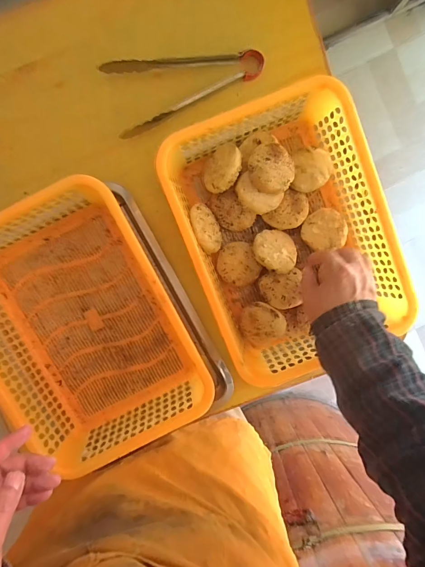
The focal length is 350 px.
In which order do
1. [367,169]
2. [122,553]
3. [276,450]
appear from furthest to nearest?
[276,450], [367,169], [122,553]

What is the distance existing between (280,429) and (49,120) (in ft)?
3.082

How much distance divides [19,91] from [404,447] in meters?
0.650

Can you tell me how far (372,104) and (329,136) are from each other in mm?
937

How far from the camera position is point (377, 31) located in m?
1.137

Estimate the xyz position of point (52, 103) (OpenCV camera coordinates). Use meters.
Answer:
(-0.232, -0.261, 0.503)

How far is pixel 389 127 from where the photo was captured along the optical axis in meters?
1.230

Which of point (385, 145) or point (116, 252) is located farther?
point (385, 145)

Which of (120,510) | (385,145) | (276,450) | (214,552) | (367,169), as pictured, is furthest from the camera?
(385,145)

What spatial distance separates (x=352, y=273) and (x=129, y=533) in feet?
1.223

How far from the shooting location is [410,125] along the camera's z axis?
1234 millimetres

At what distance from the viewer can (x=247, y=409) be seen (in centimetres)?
114.9

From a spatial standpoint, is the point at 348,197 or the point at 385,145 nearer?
the point at 348,197

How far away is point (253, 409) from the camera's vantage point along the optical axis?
115.3 cm

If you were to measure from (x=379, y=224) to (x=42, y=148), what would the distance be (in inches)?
19.22

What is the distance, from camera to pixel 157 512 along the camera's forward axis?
16.07 inches

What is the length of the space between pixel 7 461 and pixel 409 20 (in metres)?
1.672

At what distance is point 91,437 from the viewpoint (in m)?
0.527

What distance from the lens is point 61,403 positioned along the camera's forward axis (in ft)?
1.778

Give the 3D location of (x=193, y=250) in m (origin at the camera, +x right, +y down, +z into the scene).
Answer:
(-0.024, -0.042, 0.442)

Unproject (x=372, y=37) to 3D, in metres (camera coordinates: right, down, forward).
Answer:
(0.528, -0.811, 1.143)

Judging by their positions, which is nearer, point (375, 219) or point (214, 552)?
point (214, 552)

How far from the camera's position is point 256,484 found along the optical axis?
1.625ft
